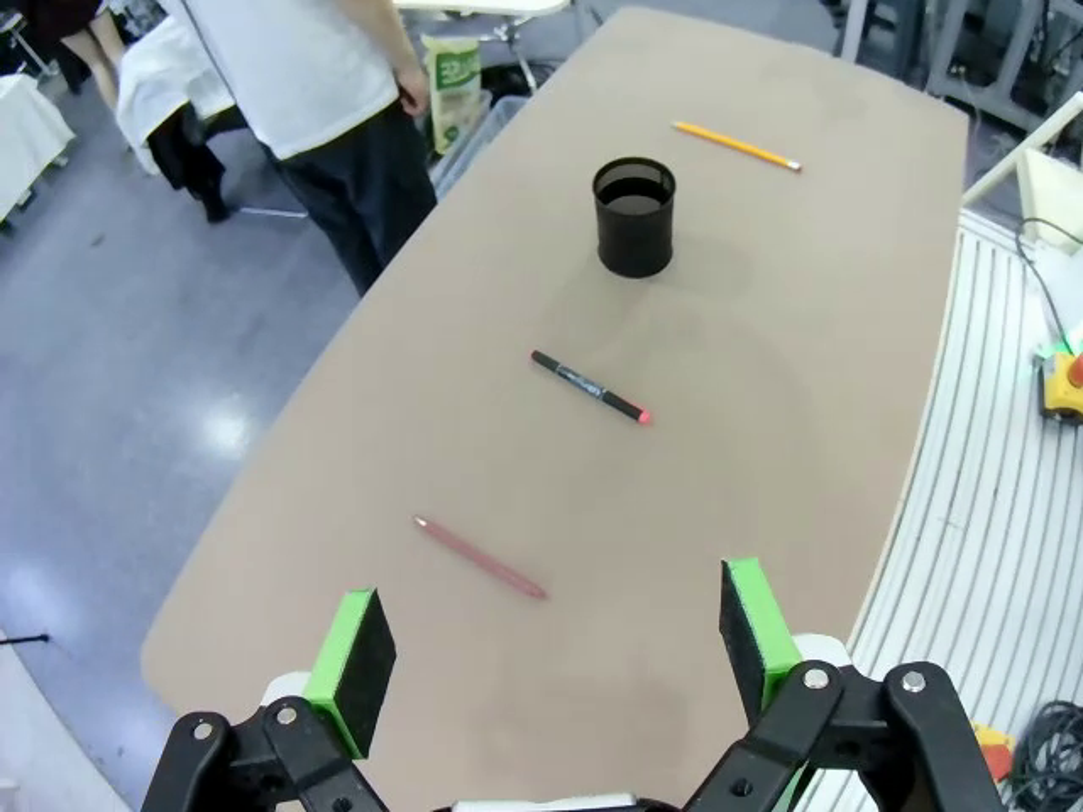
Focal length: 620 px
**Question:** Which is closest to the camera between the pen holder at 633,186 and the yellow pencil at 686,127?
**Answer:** That would be the pen holder.

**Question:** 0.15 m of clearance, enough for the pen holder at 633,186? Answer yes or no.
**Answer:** yes

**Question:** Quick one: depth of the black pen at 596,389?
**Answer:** Depth: 58.6 cm.

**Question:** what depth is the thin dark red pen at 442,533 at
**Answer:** The depth is 55.2 cm.

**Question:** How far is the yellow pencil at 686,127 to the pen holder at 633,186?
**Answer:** About 20.3 cm apart.

